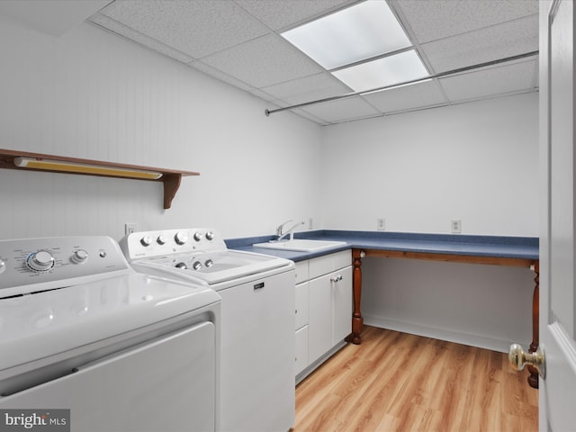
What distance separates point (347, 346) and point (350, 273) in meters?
0.63

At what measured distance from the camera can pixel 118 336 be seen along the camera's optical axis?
86 cm

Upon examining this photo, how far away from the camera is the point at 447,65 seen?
213 centimetres

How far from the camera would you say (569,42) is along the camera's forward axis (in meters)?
0.41

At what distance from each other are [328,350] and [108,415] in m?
1.90

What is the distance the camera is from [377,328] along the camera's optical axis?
3.22 m

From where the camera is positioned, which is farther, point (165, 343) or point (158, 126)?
point (158, 126)

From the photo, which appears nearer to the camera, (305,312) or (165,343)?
(165,343)

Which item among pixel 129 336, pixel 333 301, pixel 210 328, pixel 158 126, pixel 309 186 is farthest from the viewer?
pixel 309 186

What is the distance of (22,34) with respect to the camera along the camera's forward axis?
1.43 metres

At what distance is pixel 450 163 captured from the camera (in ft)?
9.60

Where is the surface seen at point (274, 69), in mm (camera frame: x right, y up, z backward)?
(-94, 987, -2184)

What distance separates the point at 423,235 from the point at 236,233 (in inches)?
68.5

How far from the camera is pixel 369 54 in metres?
2.00

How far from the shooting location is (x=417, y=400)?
6.46 ft

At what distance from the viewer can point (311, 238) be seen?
341cm

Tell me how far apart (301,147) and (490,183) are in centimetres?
173

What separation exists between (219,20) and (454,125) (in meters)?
2.24

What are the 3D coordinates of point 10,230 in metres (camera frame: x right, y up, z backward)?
(-1.21, -0.06, -1.41)

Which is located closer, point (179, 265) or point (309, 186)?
point (179, 265)

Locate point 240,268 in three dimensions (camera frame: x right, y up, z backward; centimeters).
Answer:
(-22, -24, -149)

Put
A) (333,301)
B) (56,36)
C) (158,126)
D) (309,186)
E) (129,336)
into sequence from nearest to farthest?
1. (129,336)
2. (56,36)
3. (158,126)
4. (333,301)
5. (309,186)

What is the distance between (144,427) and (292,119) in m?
2.76
